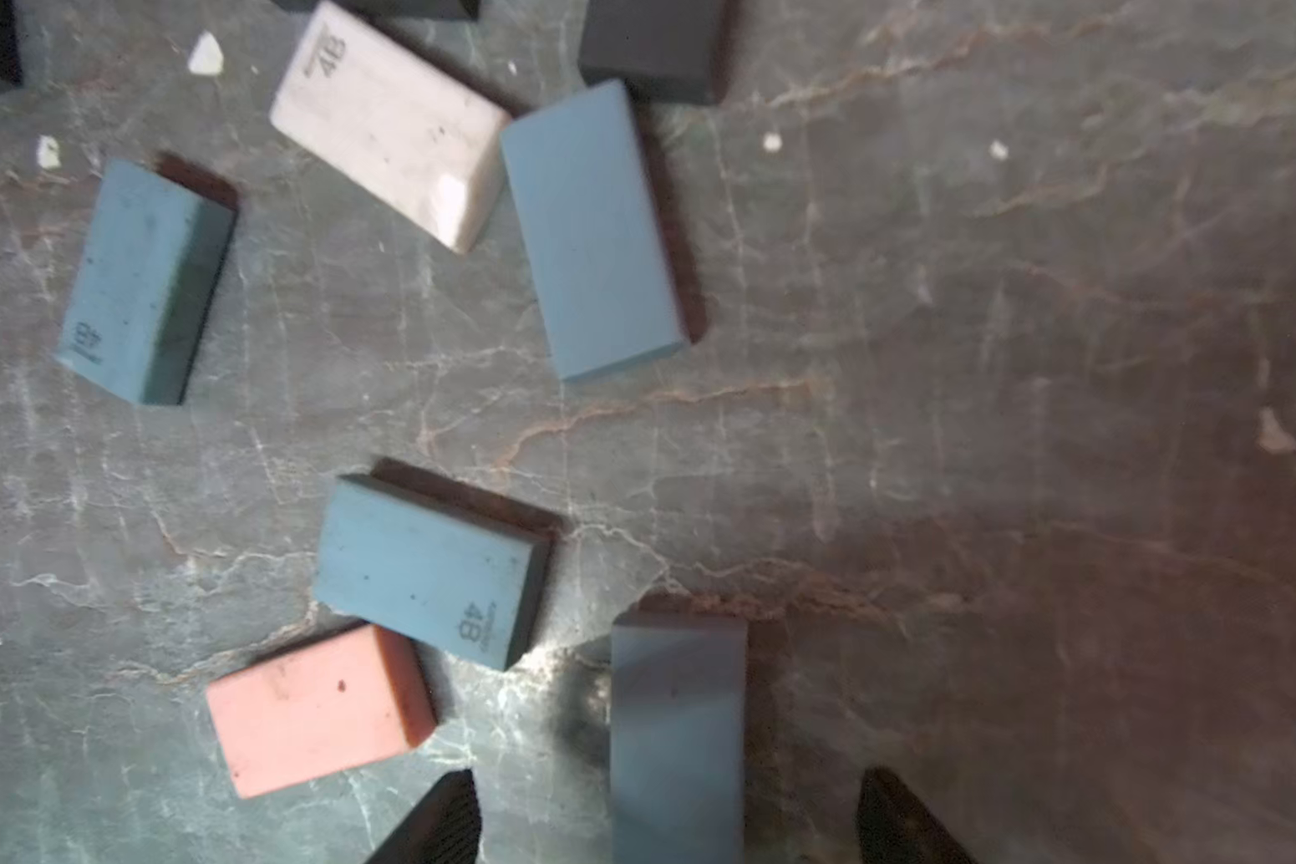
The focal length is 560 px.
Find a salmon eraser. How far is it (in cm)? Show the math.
Position in the image: (323, 709)
Endpoints: (220, 743), (421, 676)
Apparent size = √((421 - 220)² + (743 - 676)²) = 212 px
Physical size ≈ 4.6 cm
Distance = focal length · physical size / apparent size = 560 · 4.6 / 212 = 12.2 cm
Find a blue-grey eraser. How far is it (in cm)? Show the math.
Position in the image: (574, 162)
Endpoints: (525, 247), (656, 215)
Apparent size = √((656 - 525)² + (247 - 215)²) = 135 px
Physical size ≈ 2.5 cm
Distance = focal length · physical size / apparent size = 560 · 2.5 / 135 = 10.4 cm
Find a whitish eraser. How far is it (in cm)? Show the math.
Position in the image: (368, 107)
Endpoints: (292, 62), (498, 192)
Apparent size = √((498 - 292)² + (192 - 62)²) = 244 px
Physical size ≈ 4.7 cm
Distance = focal length · physical size / apparent size = 560 · 4.7 / 244 = 10.8 cm
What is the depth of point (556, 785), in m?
0.118
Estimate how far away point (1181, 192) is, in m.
0.092
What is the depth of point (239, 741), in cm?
12.0
